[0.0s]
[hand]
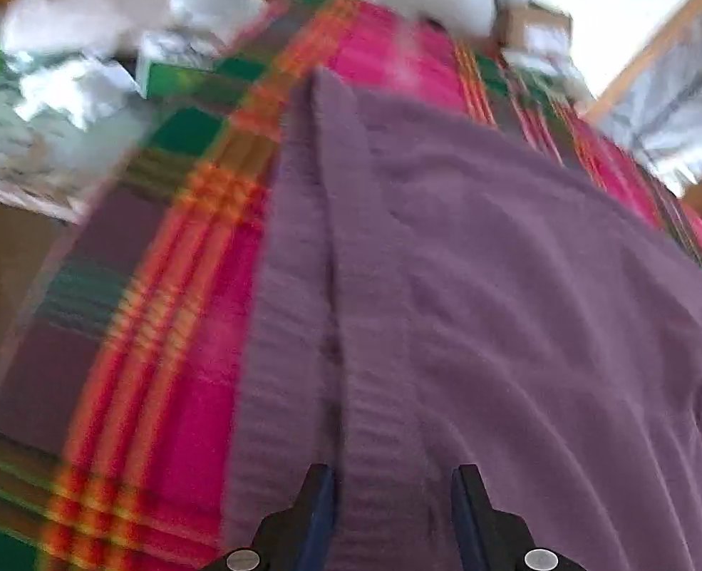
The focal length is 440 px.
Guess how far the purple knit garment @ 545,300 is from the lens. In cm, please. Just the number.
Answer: 19.6
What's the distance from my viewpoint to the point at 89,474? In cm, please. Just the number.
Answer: 10.1
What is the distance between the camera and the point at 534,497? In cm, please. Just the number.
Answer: 13.4
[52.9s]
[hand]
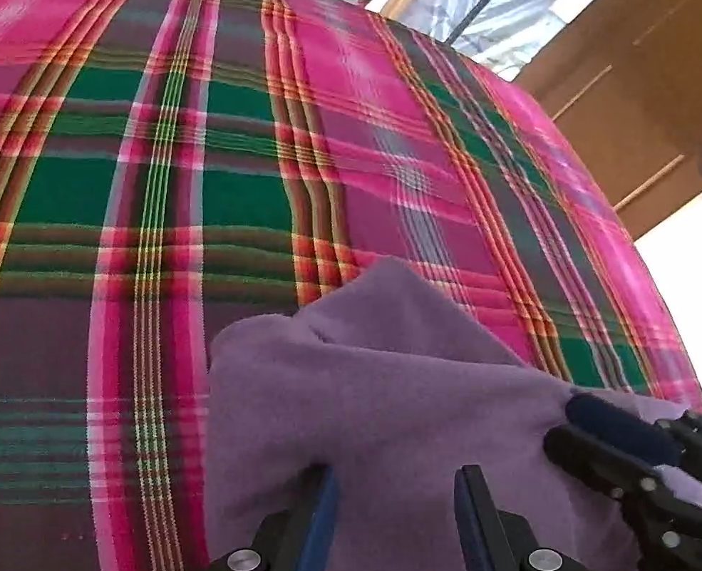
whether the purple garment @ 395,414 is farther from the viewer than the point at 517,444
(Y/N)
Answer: N.
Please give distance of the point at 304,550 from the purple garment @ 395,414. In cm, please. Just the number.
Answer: 5.6
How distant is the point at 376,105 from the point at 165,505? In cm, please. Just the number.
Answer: 27.3
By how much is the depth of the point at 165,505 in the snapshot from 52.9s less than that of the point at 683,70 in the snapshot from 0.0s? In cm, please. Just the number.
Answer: 116.9
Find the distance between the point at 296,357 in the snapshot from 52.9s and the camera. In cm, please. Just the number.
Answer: 11.7
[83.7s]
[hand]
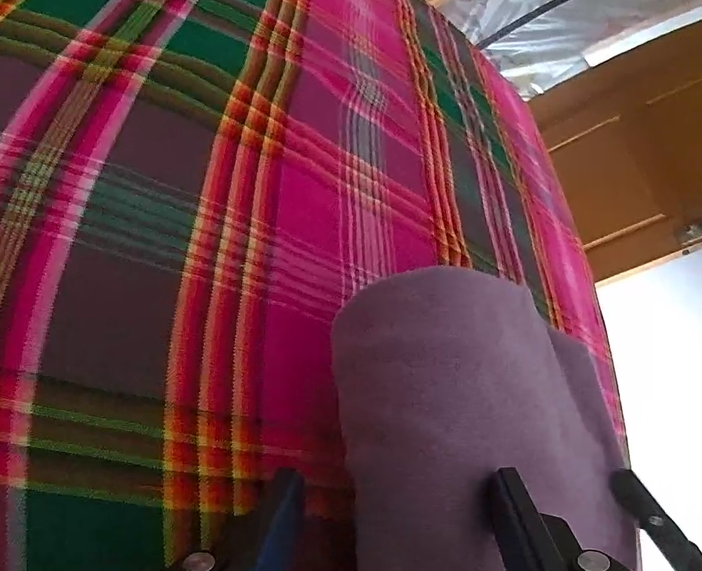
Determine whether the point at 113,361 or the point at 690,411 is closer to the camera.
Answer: point at 113,361
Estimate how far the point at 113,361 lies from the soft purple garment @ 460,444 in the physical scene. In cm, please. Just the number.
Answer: 9.9
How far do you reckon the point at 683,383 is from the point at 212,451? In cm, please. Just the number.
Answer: 153.8
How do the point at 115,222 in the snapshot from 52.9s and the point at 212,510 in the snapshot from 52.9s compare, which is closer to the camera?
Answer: point at 212,510 in the snapshot from 52.9s
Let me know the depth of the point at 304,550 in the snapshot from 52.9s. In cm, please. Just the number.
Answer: 7.6
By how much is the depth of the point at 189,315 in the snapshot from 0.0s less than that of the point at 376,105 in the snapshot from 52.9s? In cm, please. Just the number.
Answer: 14.7
